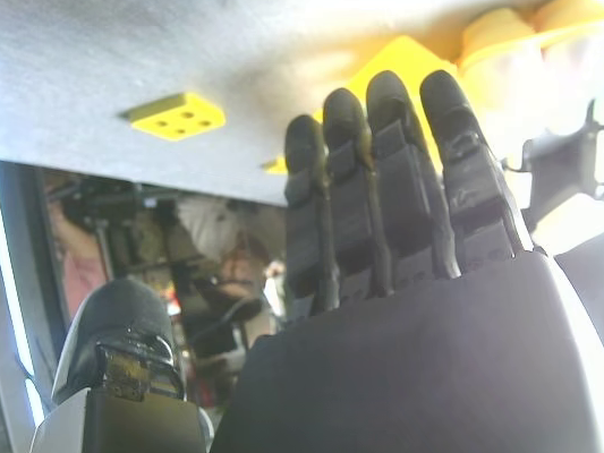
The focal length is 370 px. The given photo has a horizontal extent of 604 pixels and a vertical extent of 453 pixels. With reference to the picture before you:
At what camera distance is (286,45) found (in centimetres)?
18.5

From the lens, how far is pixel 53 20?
14.5 centimetres

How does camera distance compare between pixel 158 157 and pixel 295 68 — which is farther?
pixel 158 157

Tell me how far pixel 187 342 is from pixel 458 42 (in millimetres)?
1089

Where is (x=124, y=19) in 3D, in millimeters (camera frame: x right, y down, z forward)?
(-66, -77, 151)

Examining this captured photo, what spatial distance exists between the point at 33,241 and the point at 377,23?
383mm

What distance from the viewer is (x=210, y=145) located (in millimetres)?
293

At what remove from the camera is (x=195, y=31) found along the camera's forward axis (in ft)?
0.539

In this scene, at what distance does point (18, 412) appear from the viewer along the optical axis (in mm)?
347

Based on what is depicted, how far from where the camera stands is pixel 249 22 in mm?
164

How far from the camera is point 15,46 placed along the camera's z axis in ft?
0.504

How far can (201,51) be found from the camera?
179 millimetres

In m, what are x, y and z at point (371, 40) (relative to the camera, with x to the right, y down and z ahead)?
(0.035, -0.094, 0.191)

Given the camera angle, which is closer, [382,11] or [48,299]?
[382,11]

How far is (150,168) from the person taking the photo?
12.34 inches

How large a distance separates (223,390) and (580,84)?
1160mm

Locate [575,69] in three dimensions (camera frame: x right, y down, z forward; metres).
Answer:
(0.136, -0.079, 0.174)

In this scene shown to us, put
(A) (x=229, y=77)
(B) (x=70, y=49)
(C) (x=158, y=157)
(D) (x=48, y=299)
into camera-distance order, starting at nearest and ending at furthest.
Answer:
(B) (x=70, y=49) < (A) (x=229, y=77) < (C) (x=158, y=157) < (D) (x=48, y=299)

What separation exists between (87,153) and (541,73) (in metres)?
0.274

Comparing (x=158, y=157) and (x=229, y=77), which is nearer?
(x=229, y=77)

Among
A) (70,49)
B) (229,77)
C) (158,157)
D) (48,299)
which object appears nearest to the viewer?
(70,49)

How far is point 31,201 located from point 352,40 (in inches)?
14.34

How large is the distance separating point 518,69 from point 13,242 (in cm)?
43.3
